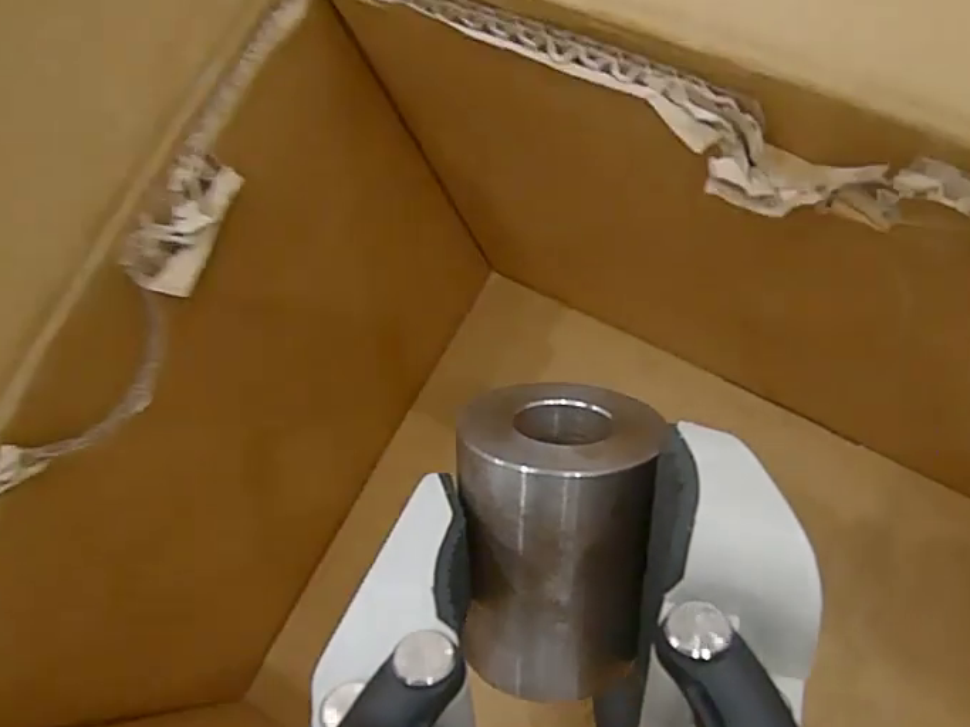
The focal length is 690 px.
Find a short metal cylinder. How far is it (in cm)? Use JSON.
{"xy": [556, 463], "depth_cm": 11.3}
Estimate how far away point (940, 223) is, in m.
0.135
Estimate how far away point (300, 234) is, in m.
0.211
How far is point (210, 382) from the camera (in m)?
0.209
